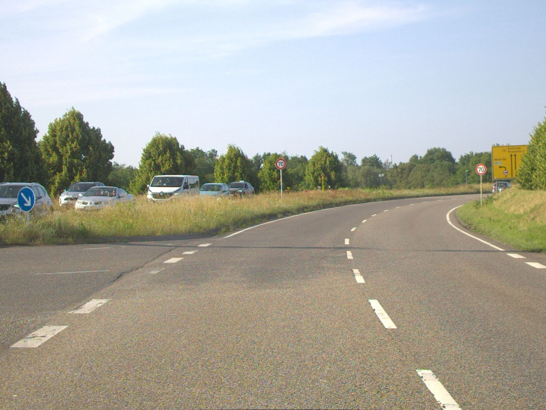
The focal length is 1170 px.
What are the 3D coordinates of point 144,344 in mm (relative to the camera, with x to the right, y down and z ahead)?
(-1223, 1318, 11173)

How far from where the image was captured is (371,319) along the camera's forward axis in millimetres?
13279

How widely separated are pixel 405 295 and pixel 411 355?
19.3 ft

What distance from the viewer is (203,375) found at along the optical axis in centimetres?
928

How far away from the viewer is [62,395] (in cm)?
851

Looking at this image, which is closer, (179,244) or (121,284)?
(121,284)

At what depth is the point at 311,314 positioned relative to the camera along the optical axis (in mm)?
13768

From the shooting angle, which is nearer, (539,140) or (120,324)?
(120,324)

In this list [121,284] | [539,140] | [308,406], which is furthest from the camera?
[539,140]

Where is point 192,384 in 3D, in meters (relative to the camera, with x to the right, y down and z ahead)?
(-0.62, 1.37, 9.04)

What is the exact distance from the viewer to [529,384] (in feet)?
29.7

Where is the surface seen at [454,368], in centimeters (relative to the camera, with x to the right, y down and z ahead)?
(153, 137, 990)

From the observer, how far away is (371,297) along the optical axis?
16.0 meters

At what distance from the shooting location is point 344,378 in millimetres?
9313

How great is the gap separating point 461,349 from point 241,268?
10.3 metres

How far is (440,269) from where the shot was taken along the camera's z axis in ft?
70.1

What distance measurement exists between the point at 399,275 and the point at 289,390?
11.2m

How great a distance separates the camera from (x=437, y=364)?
1007cm

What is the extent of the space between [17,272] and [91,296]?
4.22 meters

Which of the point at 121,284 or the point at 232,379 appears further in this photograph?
the point at 121,284

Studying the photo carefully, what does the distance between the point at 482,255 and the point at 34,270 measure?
34.0 feet

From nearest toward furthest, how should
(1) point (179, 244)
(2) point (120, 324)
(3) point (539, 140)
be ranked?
(2) point (120, 324) → (1) point (179, 244) → (3) point (539, 140)

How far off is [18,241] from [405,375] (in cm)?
1921
